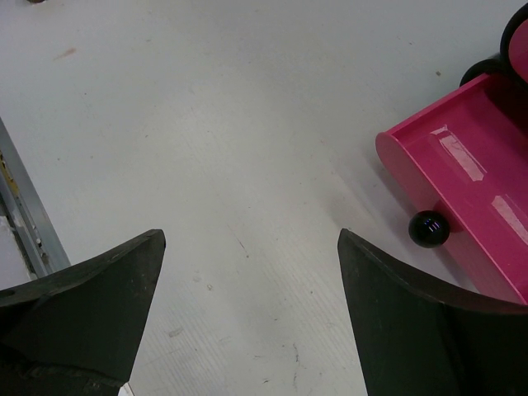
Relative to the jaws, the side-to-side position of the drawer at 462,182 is 0.186 meters to the right.
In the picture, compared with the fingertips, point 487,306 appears lower.
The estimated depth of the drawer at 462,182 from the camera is 0.292 meters.
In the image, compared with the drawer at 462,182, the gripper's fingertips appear lower.
